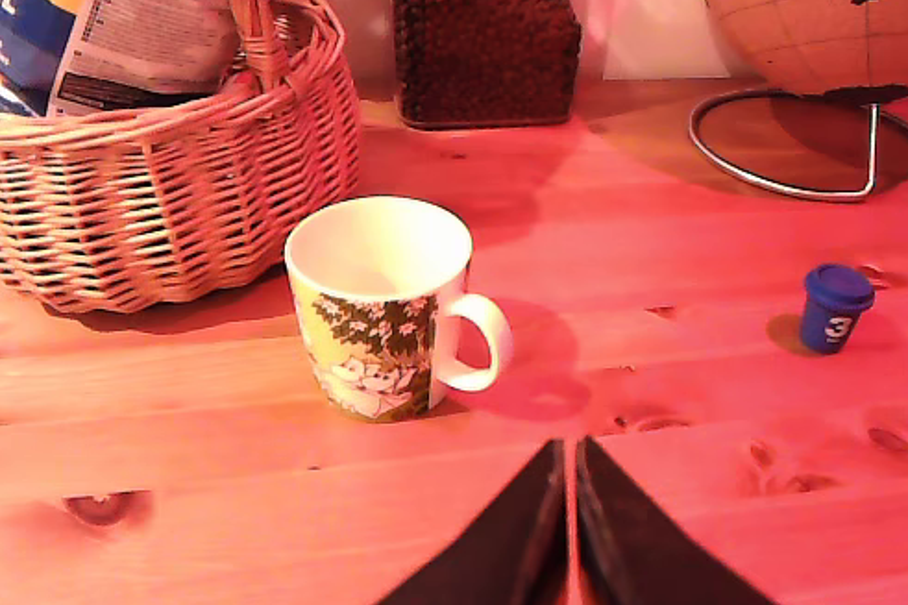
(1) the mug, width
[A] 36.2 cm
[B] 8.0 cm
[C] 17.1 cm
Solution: [B]
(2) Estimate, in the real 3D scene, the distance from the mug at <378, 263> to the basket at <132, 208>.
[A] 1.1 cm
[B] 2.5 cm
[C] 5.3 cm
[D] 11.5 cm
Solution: [D]
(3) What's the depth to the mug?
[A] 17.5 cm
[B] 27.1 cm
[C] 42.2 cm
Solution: [C]
